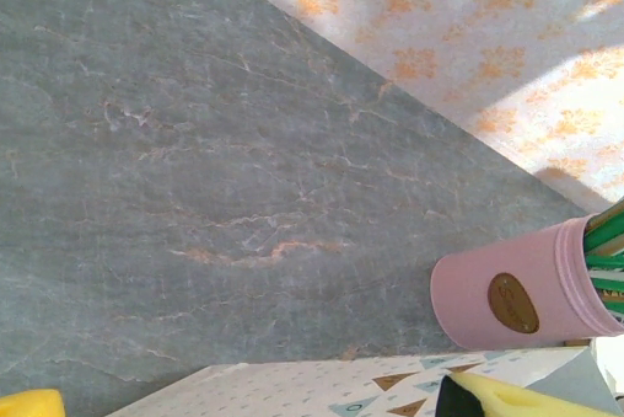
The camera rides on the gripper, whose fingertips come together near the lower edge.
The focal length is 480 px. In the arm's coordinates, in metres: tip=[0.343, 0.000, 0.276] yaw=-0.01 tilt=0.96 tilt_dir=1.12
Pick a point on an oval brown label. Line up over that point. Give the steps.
Oval brown label: at (512, 308)
Spot straight below the gripper: (39, 408)
Gap right in the picture: about 0.374 m
Gap up in the picture: about 0.083 m
Picture right, in the arm's axes = (cos(yaw), sin(yaw)) = (cos(-0.01), sin(-0.01)) = (1.000, -0.010)
Picture up, in the arm's axes = (-sin(yaw), cos(yaw)) = (0.010, 1.000)
Move = gap right * picture right + gap up * picture up = 0.374 * (1.000, -0.010) + 0.083 * (0.010, 1.000) = (0.375, 0.079) m
New position = tip + move = (0.343, 0.000) + (0.375, 0.079) = (0.718, 0.079) m
Length of the move = sqrt(0.375^2 + 0.079^2) = 0.383 m
Already lined up (within 0.02 m)? 0.383 >= 0.02, so no
